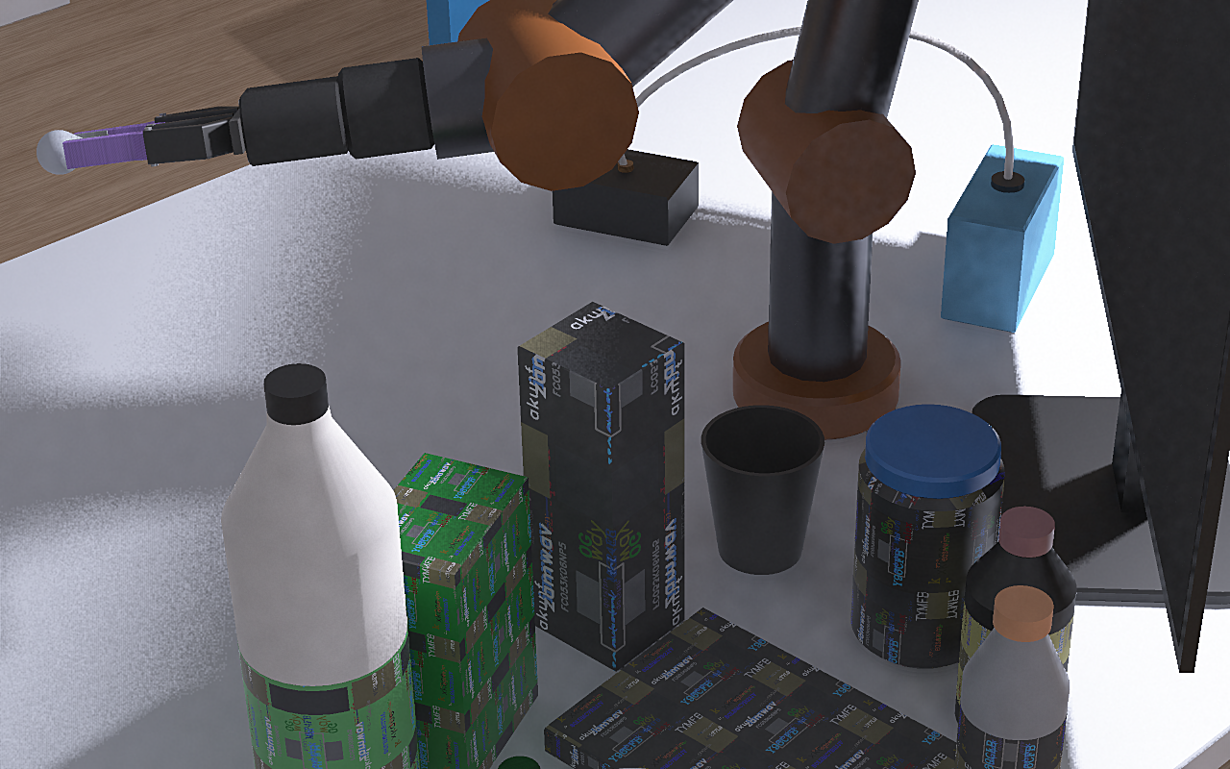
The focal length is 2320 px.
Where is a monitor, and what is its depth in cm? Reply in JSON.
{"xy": [1155, 321], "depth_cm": 134.3}
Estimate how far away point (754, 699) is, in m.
1.362
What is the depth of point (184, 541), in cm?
152.7
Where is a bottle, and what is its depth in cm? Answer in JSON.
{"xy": [318, 592], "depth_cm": 113.8}
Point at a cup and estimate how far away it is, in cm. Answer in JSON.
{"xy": [761, 502], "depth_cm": 144.5}
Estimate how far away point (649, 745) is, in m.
1.331
